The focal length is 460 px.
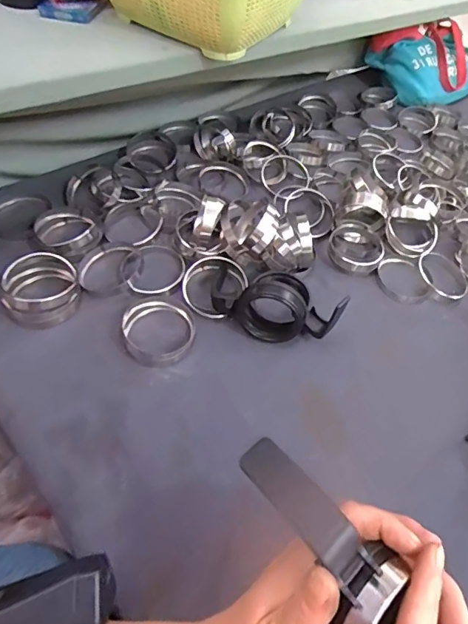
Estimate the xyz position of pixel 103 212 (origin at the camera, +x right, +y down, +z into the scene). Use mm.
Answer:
(-166, -131, 610)

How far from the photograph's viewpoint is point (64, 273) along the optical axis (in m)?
0.547

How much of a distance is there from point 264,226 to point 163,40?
26.8 cm

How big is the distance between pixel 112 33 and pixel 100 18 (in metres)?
0.037

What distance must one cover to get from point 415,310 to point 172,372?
0.957 feet

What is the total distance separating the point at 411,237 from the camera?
60.8 centimetres

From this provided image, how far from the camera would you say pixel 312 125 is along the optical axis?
0.744 m

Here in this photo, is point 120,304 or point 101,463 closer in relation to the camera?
point 101,463

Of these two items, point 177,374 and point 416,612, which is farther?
point 177,374

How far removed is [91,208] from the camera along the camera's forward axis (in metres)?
0.611

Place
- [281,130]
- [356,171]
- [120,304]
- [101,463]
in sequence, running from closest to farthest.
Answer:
1. [101,463]
2. [120,304]
3. [356,171]
4. [281,130]

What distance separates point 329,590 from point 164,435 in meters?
0.250

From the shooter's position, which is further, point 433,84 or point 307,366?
point 433,84

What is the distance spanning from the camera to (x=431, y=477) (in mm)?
444

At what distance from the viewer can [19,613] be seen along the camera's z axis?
0.276 metres

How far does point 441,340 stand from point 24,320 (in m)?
0.452

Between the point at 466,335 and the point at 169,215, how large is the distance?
39.8 cm

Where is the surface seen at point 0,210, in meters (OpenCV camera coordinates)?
(-0.289, -0.132, 0.610)

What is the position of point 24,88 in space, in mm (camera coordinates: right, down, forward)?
(-208, -224, 463)

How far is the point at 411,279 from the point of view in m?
0.567

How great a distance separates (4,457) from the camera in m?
0.807

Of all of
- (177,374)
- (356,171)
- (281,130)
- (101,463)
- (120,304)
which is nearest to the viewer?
(101,463)

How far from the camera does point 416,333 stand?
0.530 metres
